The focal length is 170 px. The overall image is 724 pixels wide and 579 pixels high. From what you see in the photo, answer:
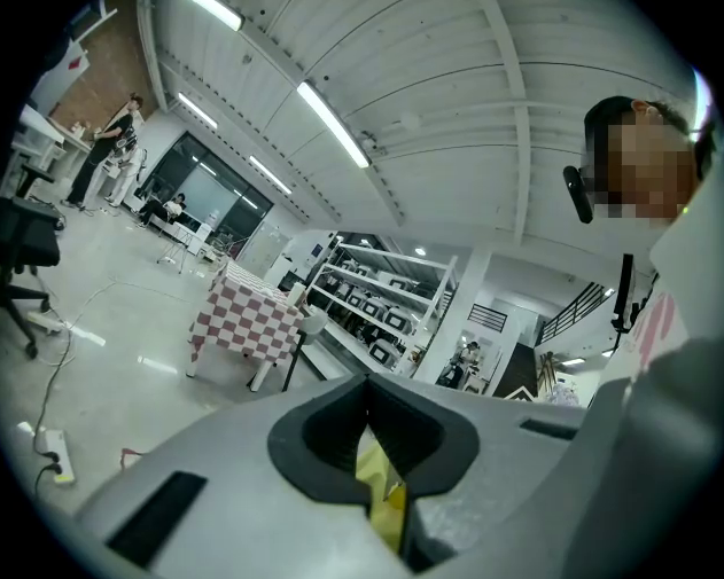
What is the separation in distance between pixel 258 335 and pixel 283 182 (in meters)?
3.84

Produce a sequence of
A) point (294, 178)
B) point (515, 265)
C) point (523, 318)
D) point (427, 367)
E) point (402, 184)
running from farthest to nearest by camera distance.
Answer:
point (523, 318) > point (515, 265) > point (294, 178) > point (402, 184) > point (427, 367)

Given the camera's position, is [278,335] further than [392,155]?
No

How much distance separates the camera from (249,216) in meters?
4.24

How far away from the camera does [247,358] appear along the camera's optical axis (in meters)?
1.57

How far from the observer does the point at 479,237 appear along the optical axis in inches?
87.92

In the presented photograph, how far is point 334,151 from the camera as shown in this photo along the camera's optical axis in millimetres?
2397

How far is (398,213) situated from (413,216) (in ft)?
0.92

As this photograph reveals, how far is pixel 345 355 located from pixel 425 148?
10.371ft

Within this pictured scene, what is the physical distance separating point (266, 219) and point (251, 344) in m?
4.49

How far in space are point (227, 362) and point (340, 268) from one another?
1.94m

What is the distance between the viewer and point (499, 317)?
566.1cm

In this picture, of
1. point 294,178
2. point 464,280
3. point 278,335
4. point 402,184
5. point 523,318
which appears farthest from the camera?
point 523,318

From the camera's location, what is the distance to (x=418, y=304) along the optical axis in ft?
6.58

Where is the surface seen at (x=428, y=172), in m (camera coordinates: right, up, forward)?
(0.874, 1.545, 1.953)

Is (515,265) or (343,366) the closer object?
(343,366)

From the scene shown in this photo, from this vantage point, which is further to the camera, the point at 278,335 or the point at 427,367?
the point at 427,367

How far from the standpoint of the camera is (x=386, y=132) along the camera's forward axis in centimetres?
168.1

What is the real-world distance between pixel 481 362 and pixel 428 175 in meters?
6.11

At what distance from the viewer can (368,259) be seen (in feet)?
9.72

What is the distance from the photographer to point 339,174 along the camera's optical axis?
2.93m

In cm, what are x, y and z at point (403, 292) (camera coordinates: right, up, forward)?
(46.4, -3.9, 191.9)

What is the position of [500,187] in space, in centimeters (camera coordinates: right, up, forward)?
(159.9, 118.2, 151.3)
